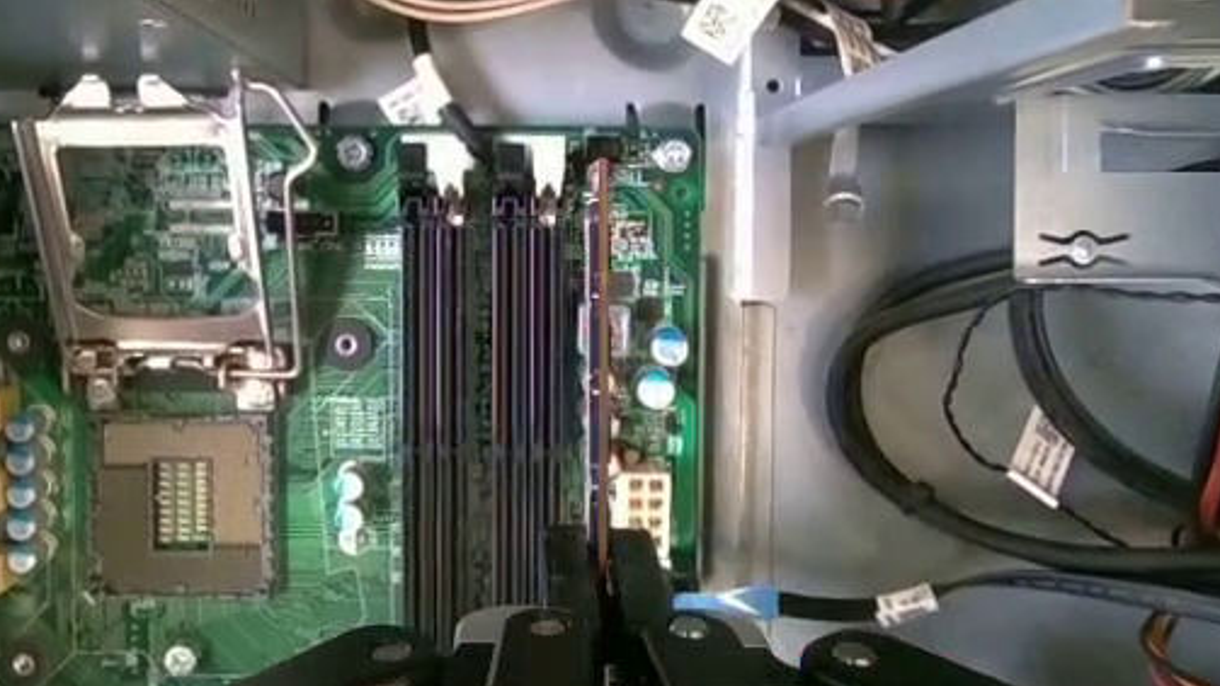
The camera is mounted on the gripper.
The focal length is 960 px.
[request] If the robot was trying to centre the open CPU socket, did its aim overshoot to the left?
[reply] No
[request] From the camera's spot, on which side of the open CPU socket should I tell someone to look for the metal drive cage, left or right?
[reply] Right
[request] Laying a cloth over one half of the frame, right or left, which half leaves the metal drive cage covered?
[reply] Right
